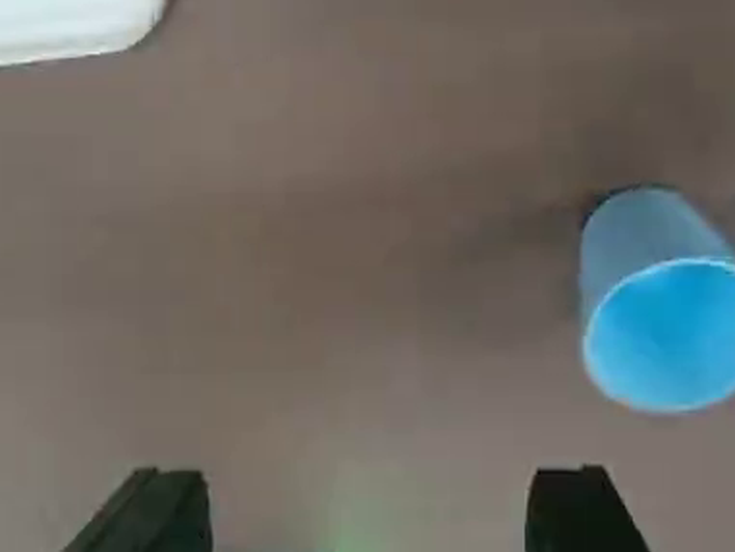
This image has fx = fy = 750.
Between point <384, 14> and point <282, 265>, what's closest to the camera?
Point <384, 14>.
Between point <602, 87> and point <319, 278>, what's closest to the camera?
Point <602, 87>.
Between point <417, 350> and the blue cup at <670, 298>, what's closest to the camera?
The blue cup at <670, 298>.
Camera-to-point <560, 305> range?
38.9cm.
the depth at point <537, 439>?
44.3cm.
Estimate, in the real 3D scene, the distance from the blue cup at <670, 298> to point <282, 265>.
19.6cm.
